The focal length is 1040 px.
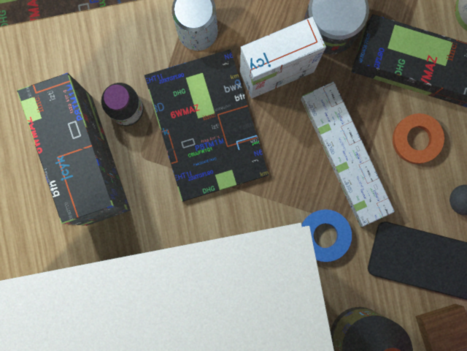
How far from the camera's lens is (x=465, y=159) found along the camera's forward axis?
4.463 ft

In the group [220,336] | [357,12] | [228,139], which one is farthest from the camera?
[228,139]

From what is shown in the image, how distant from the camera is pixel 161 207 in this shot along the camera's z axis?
135.7 cm

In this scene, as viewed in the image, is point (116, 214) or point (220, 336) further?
point (116, 214)

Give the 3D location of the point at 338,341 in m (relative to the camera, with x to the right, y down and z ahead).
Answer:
(0.126, 0.199, 1.242)

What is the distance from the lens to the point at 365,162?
1323 millimetres

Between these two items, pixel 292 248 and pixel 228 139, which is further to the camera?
pixel 228 139

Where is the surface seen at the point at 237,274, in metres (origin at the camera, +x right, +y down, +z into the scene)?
(0.003, 0.074, 0.778)

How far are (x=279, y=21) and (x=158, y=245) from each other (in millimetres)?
335

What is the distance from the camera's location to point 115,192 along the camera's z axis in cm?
123.8

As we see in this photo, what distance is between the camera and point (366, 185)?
1321 mm

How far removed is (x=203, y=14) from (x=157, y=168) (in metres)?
0.230

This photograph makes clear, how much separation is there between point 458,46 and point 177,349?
675 mm

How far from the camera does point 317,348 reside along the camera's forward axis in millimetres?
775

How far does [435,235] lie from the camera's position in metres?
1.346

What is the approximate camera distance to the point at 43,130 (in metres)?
1.163

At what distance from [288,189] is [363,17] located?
24.6 cm
